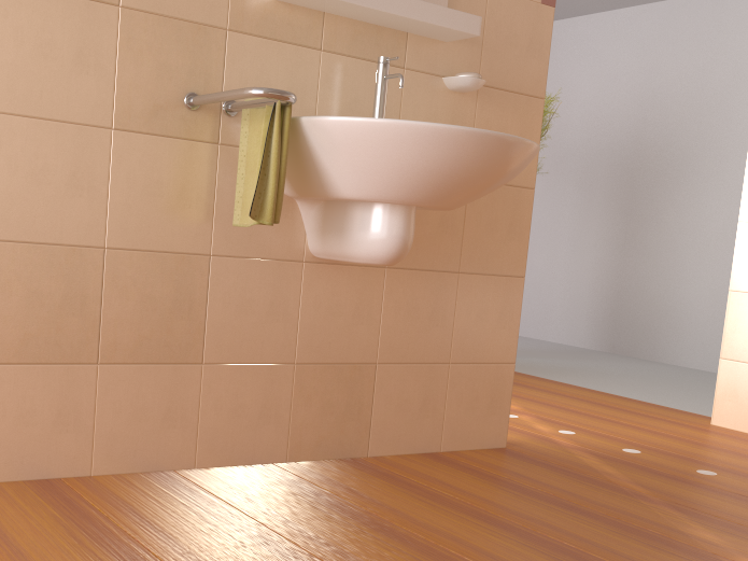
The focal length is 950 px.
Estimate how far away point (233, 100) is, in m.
2.111
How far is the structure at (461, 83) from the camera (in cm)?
263.1
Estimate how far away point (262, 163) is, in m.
2.132
